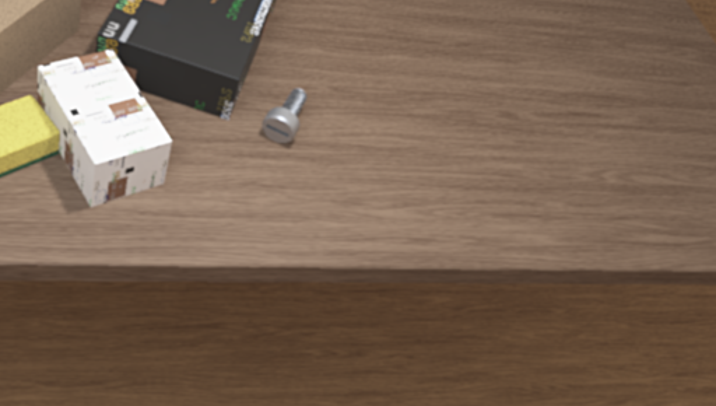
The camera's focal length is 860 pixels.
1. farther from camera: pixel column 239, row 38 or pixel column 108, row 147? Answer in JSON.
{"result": "pixel column 239, row 38"}
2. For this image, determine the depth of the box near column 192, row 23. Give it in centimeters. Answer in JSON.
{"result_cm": 91.0}
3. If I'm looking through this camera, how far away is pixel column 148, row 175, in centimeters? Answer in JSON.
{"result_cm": 81.6}
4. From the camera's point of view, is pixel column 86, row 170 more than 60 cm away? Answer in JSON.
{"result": true}
